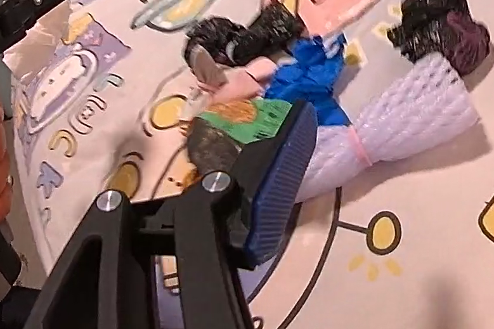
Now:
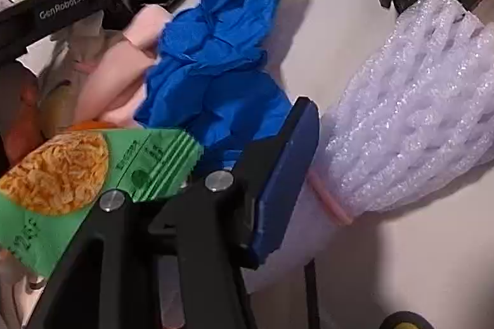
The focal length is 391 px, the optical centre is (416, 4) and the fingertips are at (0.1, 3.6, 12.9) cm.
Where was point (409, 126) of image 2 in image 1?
[406, 121]
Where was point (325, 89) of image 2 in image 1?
[363, 108]
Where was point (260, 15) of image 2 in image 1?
[333, 70]
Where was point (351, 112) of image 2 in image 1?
[376, 110]
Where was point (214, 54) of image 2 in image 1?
[307, 83]
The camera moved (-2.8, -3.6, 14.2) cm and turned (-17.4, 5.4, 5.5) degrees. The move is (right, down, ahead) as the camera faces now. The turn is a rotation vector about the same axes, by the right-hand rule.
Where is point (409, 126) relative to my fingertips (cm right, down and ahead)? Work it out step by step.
In image 1: (406, 121)
Lens distortion: small
Without the rotation = (406, 121) rotated by (17.4, -5.4, -5.5) degrees = (375, 1)
Parallax in y = 1 - 126 = -125 px
Pixels from centre = 1 - 4 = -3 px
Depth = (focal length * move down - pixels from centre * move ahead) / parallax = (391 * (-3.6) - (-3) * 14.2) / (-125) = (-1407.6 - (-42.6)) / (-125) = -1365 / (-125) = 10.9 cm
Right of the camera: about -0.2 cm
Down from the camera: about 3.6 cm
From the fingertips = (right, down, depth) - fingertips = (-0.2, 3.6, 10.9) - (0.1, 3.6, 12.9) = (-0.3, 0.0, -2.0) cm
Is that point where the fingertips would close? yes
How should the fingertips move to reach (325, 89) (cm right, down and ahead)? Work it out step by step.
In image 1: (363, 108)
Lens distortion: small
Without the rotation = (363, 108) rotated by (17.4, -5.4, -5.5) degrees = (332, -6)
Parallax in y = -6 - 89 = -95 px
Pixels from centre = -6 - 4 = -10 px
Depth = (focal length * move down - pixels from centre * move ahead) / parallax = (391 * (-3.6) - (-10) * 14.2) / (-95) = (-1407.6 - (-142)) / (-95) = -1265.6 / (-95) = 13.3 cm
Right of the camera = (x - centre x) * depth / focal length = (325 - 416) * 13.3 / 391 = -3.1 cm
Down from the camera = (y - centre y) * depth / focal length = (89 - 4) * 13.3 / 391 = 2.9 cm
From the fingertips = (right, down, depth) - fingertips = (-3.1, 2.9, 13.3) - (0.1, 3.6, 12.9) = (-3.2, -0.7, 0.4) cm
Is that point where the fingertips would close? maybe
